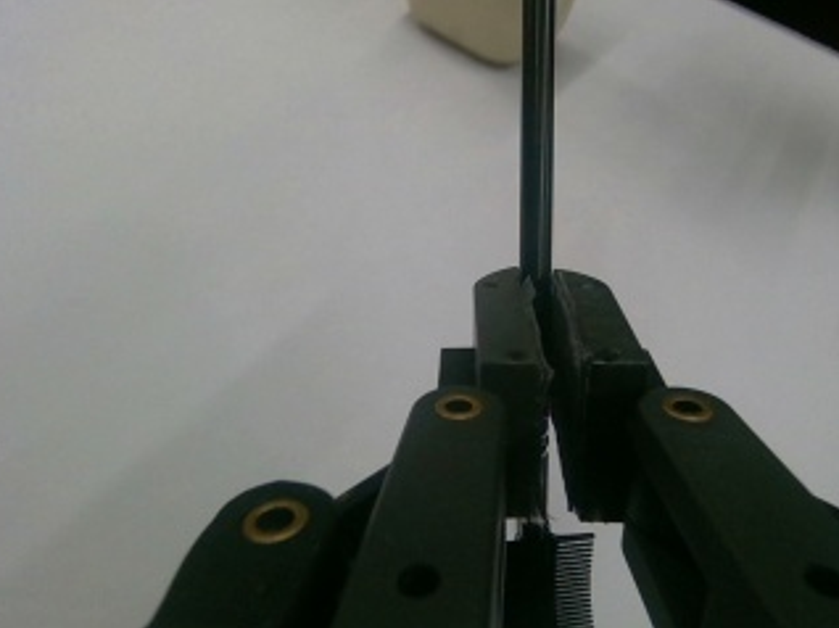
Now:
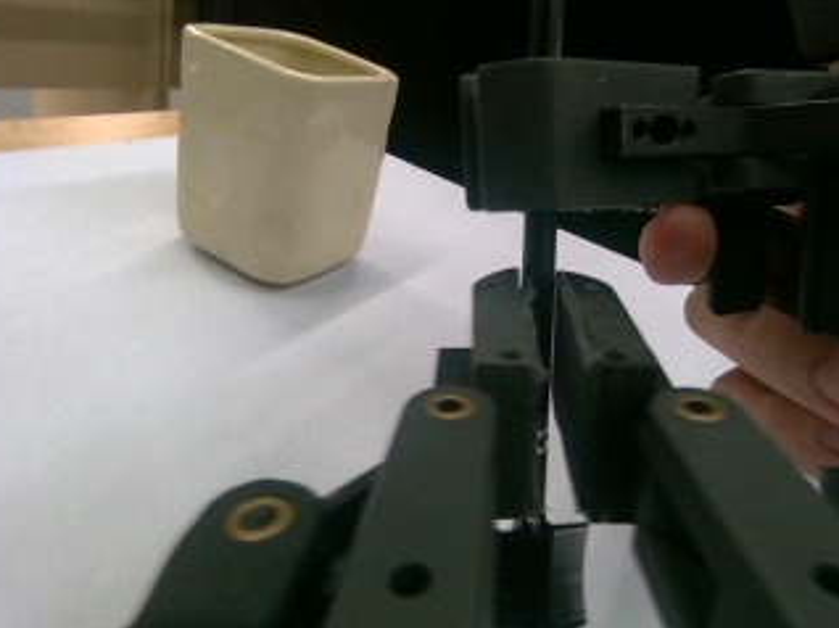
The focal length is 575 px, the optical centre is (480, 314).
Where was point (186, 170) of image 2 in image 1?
out of view
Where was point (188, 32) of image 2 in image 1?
out of view
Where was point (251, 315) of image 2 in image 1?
[492, 94]
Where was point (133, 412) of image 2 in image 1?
[446, 178]
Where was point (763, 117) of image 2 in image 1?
out of view
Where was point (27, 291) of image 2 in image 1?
[318, 72]
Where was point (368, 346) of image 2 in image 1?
[591, 124]
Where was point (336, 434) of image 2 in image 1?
[593, 199]
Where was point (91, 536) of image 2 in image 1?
[465, 267]
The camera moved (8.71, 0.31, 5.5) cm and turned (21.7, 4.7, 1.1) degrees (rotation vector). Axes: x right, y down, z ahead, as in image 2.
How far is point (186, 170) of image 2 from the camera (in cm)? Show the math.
In image 1: out of view, so can't triangulate
Depth by eye ≈ 27.7 cm
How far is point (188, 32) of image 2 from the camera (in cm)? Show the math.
In image 1: out of view, so can't triangulate
Depth by eye ≈ 25.0 cm
